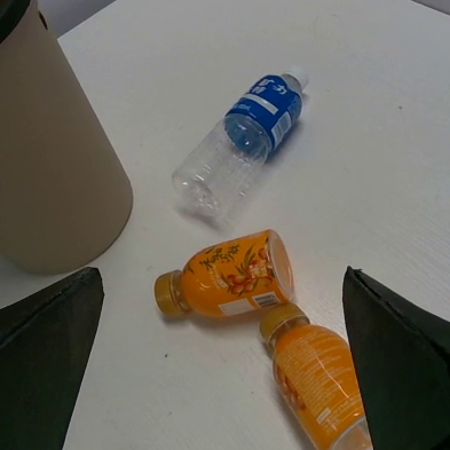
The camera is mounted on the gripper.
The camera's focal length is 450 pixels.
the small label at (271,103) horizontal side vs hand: Right.
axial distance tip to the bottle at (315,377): 4 cm.
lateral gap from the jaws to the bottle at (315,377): 6 cm to the right.
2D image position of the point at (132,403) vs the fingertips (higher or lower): Lower.
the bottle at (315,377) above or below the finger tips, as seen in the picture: Below.
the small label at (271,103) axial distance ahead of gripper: 32 cm.
